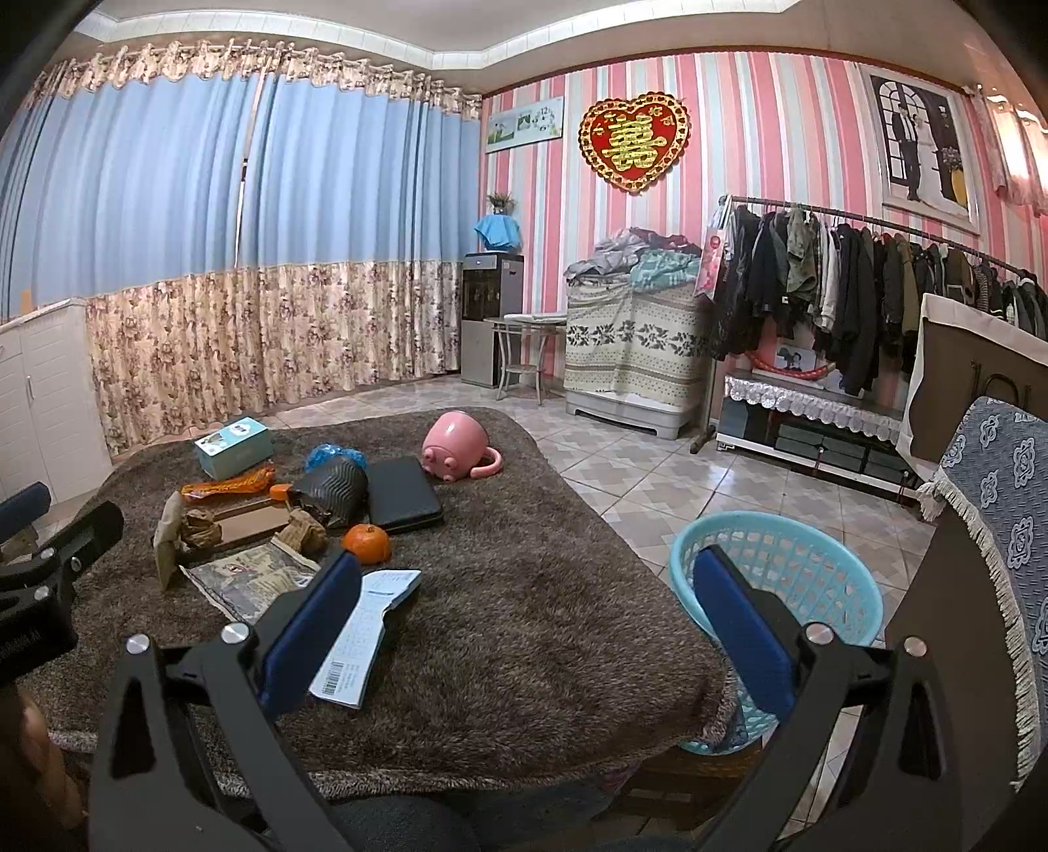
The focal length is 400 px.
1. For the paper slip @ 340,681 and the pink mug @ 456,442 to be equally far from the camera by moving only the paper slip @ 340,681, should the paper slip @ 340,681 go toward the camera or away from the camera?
Away from the camera
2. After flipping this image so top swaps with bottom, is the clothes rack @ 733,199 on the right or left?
Right
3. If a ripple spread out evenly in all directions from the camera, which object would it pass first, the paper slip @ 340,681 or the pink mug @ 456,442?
The paper slip
